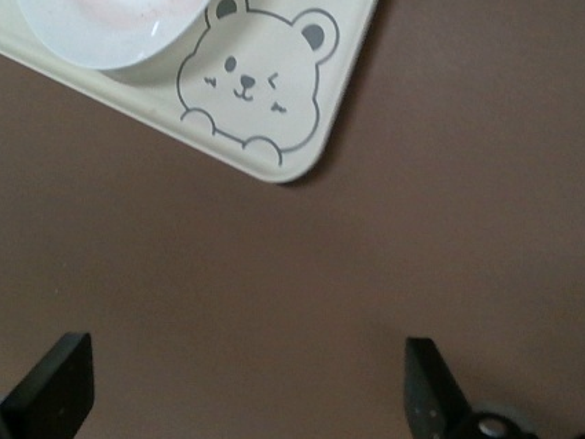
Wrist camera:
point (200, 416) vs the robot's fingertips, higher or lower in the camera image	lower
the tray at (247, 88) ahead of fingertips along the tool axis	20.2 cm
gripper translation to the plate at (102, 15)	13.3 cm to the left, 14.0 cm up, 27.3 cm forward
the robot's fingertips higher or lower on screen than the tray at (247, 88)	lower
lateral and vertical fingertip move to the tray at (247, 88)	1.5 cm to the left, 8.2 cm up
